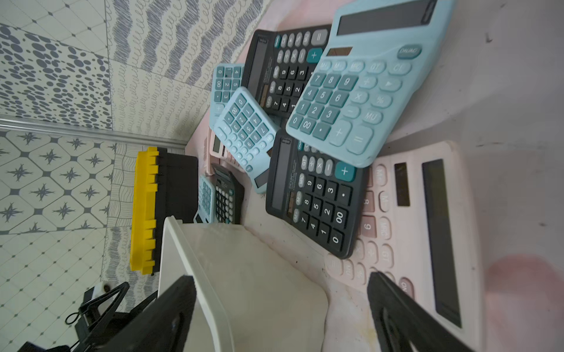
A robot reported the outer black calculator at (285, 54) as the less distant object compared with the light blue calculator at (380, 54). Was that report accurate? No
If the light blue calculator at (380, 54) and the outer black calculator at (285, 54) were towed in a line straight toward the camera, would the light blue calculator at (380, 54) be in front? Yes
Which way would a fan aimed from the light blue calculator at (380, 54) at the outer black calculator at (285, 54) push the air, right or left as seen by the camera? Left
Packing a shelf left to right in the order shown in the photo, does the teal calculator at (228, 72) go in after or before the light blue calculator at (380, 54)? Before
